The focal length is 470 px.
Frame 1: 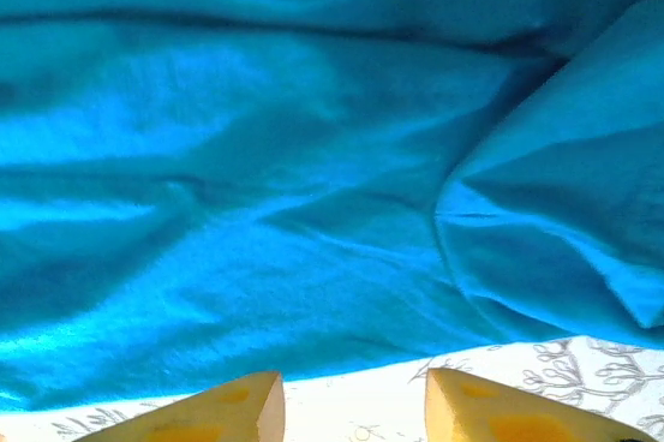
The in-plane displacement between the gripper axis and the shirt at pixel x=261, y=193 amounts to three centimetres to the left and zero centimetres up.
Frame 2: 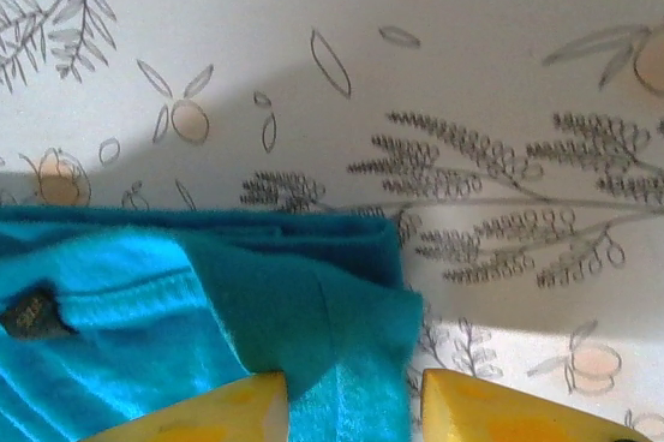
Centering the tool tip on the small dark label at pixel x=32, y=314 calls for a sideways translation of eight centimetres to the left.
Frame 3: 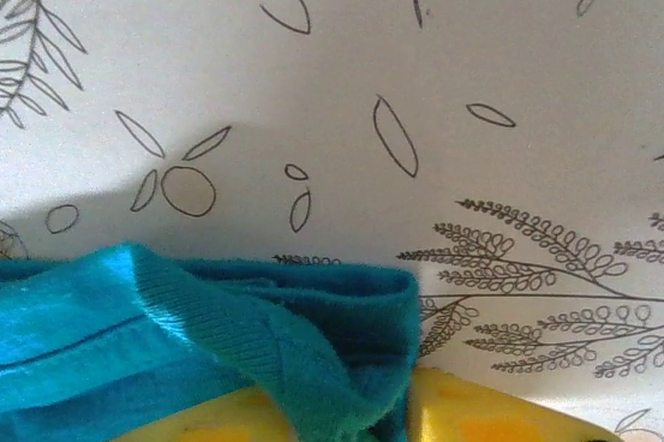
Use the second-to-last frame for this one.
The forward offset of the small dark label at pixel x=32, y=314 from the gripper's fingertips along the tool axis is three centimetres.
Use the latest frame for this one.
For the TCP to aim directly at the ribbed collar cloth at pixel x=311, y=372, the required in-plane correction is one centimetre to the left and two centimetres up.
